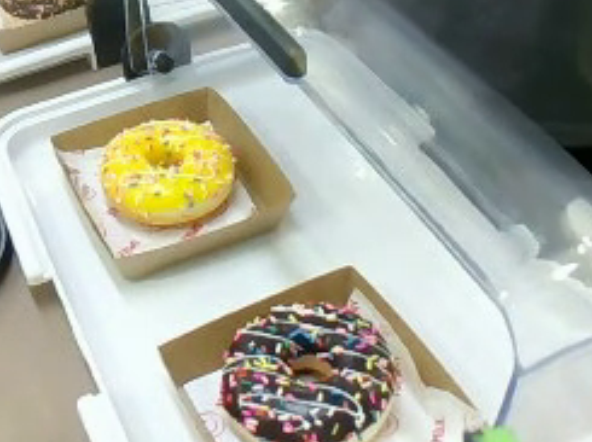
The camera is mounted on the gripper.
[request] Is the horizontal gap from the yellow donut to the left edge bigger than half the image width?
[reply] no
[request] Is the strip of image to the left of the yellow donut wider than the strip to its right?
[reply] no
